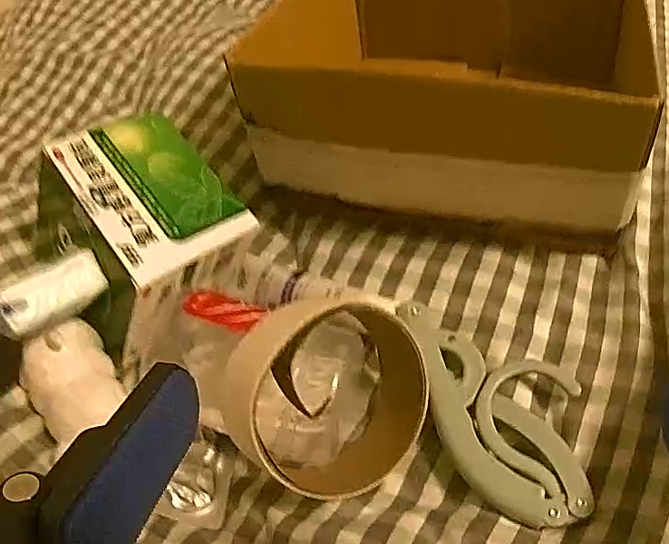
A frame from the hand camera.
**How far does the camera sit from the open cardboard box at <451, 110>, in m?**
Close to 0.241 metres.

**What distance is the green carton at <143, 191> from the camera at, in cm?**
Roughly 24.6 centimetres from the viewpoint.

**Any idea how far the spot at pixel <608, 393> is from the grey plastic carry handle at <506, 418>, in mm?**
Looks like 50 millimetres.

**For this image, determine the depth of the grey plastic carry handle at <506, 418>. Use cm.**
Somewhere near 23.2 centimetres.

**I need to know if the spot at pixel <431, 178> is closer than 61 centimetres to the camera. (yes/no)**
yes

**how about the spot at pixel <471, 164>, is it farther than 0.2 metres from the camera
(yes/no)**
yes

